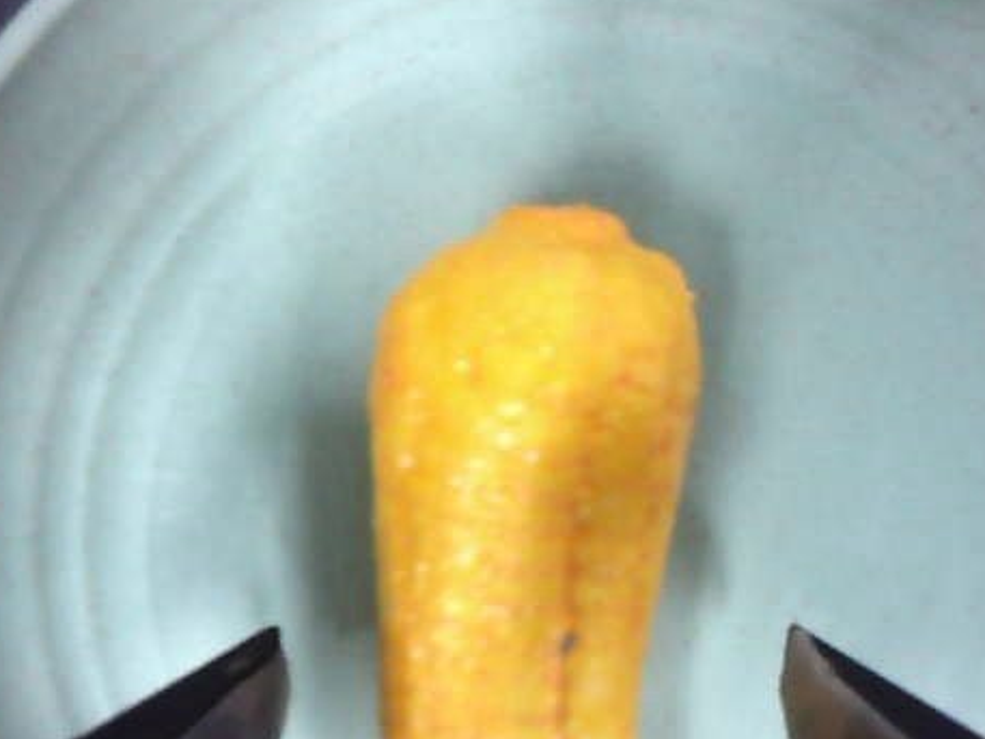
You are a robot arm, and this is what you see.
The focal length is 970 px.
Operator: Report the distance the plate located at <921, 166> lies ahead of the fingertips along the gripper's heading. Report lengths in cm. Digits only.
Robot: 3.0
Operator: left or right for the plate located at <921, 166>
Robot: right
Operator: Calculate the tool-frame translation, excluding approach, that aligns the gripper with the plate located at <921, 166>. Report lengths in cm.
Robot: right by 5.5, up by 6.2
